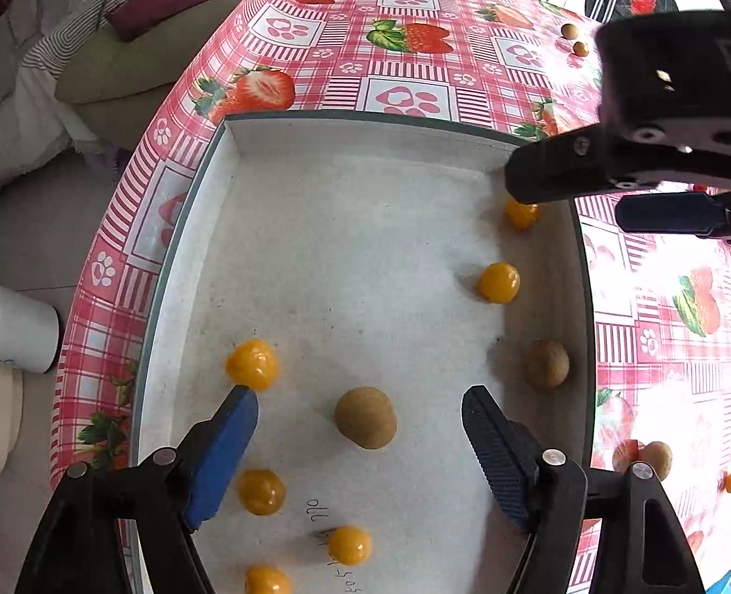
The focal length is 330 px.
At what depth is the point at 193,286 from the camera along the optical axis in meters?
0.166

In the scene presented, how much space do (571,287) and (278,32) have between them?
338 mm

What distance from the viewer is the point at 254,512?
0.387 ft

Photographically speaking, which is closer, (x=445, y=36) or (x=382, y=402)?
(x=382, y=402)

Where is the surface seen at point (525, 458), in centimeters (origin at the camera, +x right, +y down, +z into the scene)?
(4.0, 4.1, 7.0)

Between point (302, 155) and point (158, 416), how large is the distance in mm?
173

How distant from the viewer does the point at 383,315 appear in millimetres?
164

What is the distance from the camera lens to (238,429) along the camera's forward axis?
0.093m

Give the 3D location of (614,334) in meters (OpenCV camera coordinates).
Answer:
(0.154, 0.022, 0.162)

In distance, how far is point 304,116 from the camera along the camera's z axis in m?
0.169

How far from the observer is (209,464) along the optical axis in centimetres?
7.1

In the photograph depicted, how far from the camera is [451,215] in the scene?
18.2cm

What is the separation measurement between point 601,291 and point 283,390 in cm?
19.4

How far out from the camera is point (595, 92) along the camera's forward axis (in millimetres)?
238

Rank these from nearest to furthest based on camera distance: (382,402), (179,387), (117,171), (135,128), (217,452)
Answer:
1. (217,452)
2. (382,402)
3. (179,387)
4. (135,128)
5. (117,171)

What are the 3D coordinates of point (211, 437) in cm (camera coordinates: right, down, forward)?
(-4.2, 3.8, 7.8)

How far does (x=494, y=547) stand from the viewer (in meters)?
0.125

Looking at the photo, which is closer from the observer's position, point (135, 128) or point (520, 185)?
point (520, 185)

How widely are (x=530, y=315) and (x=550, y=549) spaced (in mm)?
139

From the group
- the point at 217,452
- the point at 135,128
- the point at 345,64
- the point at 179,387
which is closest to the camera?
the point at 217,452

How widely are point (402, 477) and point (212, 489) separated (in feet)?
0.317

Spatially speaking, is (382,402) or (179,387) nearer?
(382,402)

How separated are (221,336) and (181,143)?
132 mm
